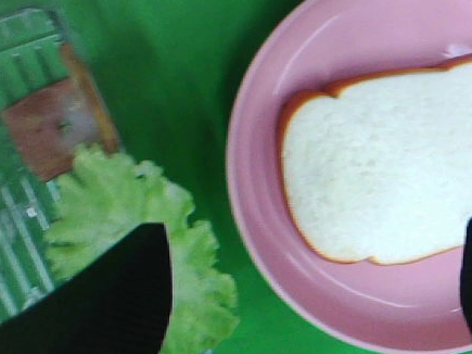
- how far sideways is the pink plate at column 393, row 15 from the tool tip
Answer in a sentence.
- Compared with the fingertips, the pink plate sits off to the side by 4.5 centimetres right.
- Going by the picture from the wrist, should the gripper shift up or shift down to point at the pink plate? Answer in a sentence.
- The gripper, to aim squarely at the pink plate, must move in the image up.
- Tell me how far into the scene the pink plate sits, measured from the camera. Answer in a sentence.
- The distance between the lens and the pink plate is 28.5 centimetres.
